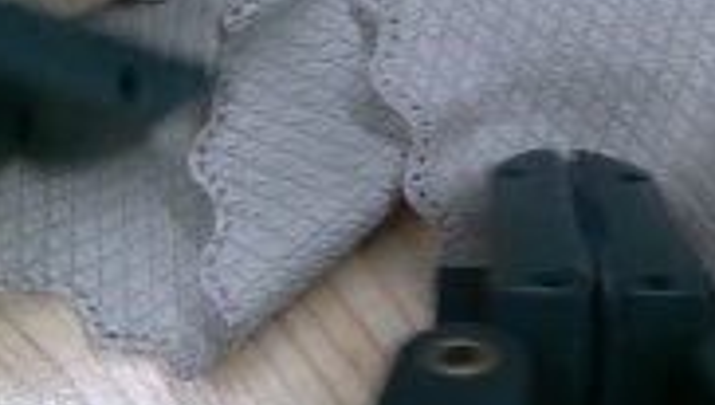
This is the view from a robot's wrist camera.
Input: Is the surface at column 143, row 285 more distant from the camera than 5 centimetres?
Output: yes
Input: For the surface at column 159, row 21 and the surface at column 398, row 171, how much farther from the camera is the first? (in centimeters) Tell me briefly.
Output: Roughly 3 centimetres farther from the camera.
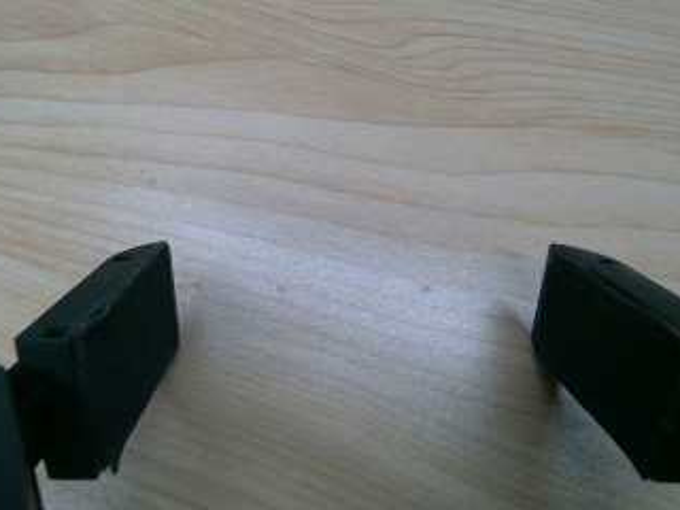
Input: Is the surface at column 402, row 426 more distant from the camera than 21 centimetres?
Output: no
Input: For the surface at column 151, row 77 and the surface at column 302, row 487, how much farther from the camera is the first? (in centimeters) Tell me briefly.
Output: Roughly 5 centimetres farther from the camera.
